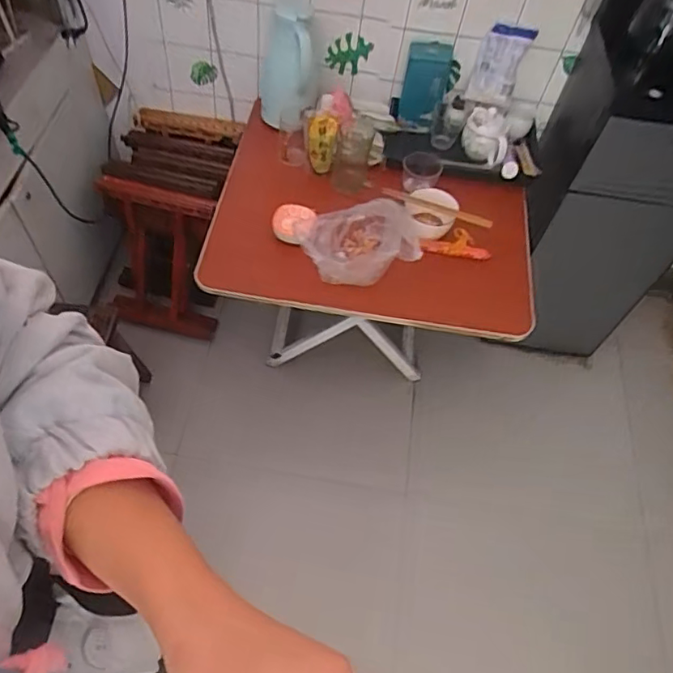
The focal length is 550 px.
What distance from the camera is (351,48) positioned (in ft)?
4.487

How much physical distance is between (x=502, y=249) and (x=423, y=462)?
0.560 metres

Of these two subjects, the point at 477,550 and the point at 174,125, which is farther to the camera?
the point at 174,125

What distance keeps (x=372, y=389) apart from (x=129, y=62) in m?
1.005

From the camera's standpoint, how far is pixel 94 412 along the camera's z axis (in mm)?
273

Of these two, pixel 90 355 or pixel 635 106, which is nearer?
pixel 90 355

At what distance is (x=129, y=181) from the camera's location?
1.390m

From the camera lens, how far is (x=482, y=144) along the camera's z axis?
4.453 ft

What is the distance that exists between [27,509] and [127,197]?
1.253 meters

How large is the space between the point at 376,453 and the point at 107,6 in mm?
1238

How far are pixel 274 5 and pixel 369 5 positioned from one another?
209 mm

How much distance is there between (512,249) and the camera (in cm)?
117.7

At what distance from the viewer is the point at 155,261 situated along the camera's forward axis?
4.866 ft

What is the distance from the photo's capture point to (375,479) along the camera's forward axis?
1376mm

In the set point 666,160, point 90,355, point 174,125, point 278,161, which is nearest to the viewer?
point 90,355

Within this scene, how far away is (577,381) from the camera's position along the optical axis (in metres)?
1.621

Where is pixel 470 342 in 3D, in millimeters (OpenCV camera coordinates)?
(379, 27, 1626)

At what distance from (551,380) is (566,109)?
0.691 m

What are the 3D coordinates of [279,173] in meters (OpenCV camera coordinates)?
(-0.136, -0.366, 1.314)

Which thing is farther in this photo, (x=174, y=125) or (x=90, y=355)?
(x=174, y=125)

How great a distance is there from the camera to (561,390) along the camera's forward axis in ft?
5.234

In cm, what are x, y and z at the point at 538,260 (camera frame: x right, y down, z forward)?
(47.9, -17.1, 139.5)

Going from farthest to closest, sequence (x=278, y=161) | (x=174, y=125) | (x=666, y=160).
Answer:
1. (x=174, y=125)
2. (x=278, y=161)
3. (x=666, y=160)
